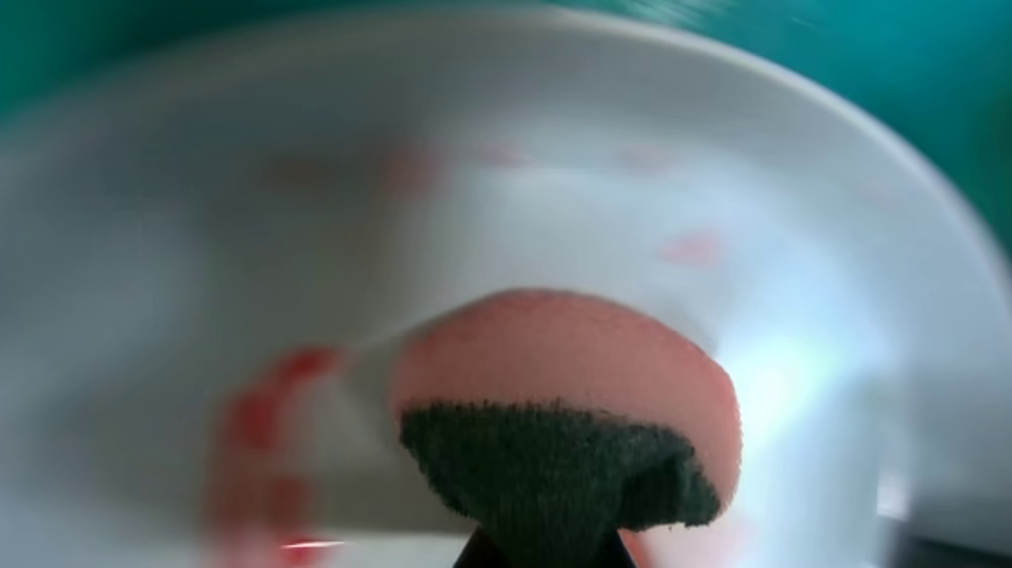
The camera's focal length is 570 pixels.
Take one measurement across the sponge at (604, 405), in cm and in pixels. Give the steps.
True size ≈ 4.8 cm
Edges: (435, 491), (705, 354)
Apparent size = √((705 - 435)² + (491 - 354)²) = 303 px
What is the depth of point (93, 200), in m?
0.07
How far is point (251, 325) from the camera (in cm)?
8.0
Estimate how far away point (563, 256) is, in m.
0.09
